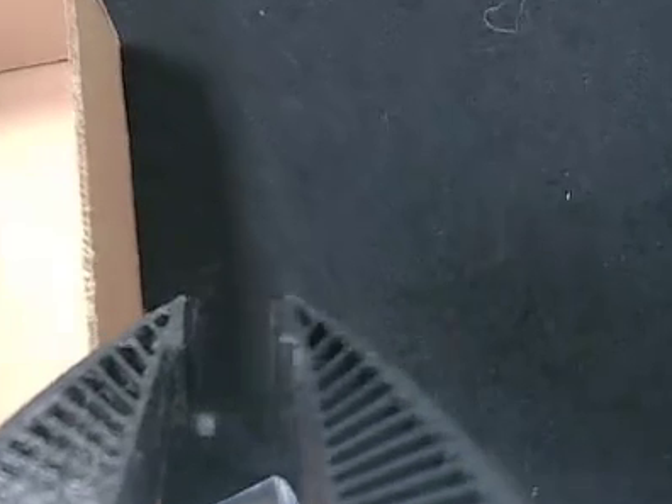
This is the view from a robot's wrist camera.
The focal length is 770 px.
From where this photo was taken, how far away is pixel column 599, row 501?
19.6cm
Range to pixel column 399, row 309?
21.1cm
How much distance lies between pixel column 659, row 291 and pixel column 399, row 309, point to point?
6.6cm
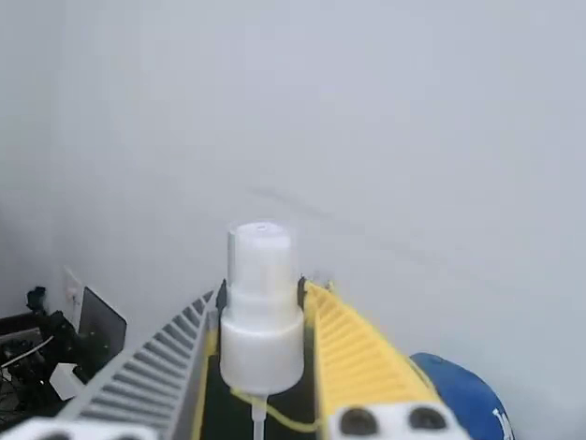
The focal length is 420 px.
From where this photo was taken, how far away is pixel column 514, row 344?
68.7cm
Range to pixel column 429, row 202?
76.2cm
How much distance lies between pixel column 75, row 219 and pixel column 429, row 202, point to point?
133.1cm
